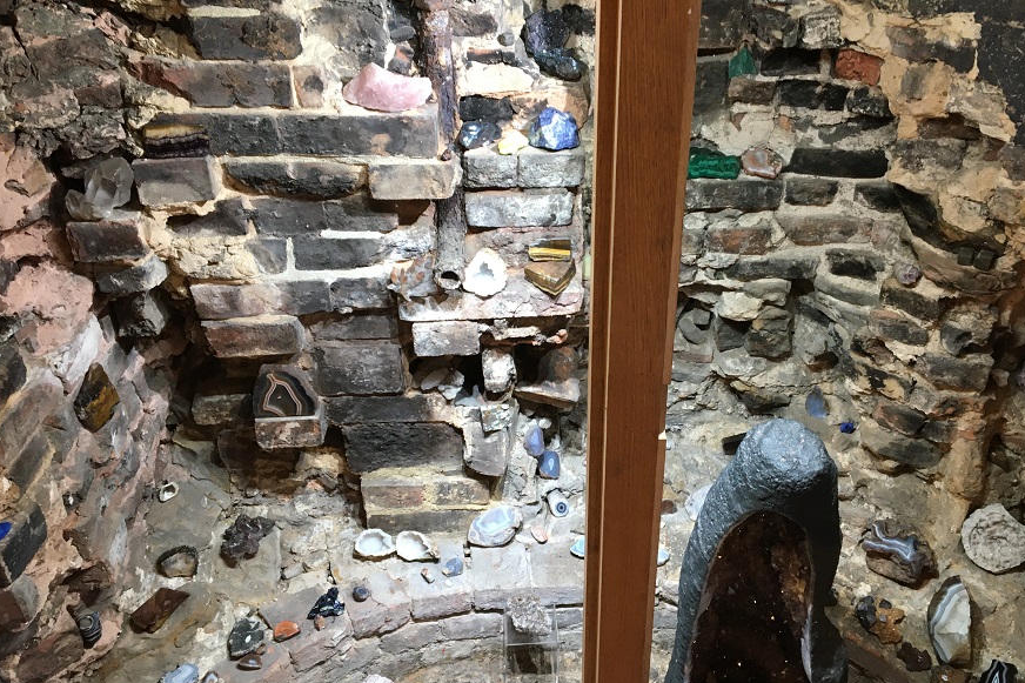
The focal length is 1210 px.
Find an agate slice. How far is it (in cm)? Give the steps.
Pixel: (951, 622)
Opposite edges: (950, 577), (952, 663)
Apparent span = √((952 - 950)² + (663 - 577)²) = 86 px
Real span ≈ 12.6 cm
Depth = focal length · real span / apparent span = 1210 · 12.6 / 86 = 177.3 cm
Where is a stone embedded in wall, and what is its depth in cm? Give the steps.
Pixel: (518, 208)
Opposite edges: (464, 208), (573, 208)
Apparent span = 573 - 464 = 109 px
Real span ≈ 15.6 cm
Depth = focal length · real span / apparent span = 1210 · 15.6 / 109 = 173.2 cm
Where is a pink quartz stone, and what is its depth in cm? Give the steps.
Pixel: (387, 89)
Opposite edges: (342, 87), (431, 92)
Apparent span = √((431 - 342)² + (92 - 87)²) = 89 px
Real span ≈ 12.0 cm
Depth = focal length · real span / apparent span = 1210 · 12.0 / 89 = 163.1 cm
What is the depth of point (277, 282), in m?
1.724
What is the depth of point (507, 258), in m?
1.786
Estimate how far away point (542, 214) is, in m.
1.756
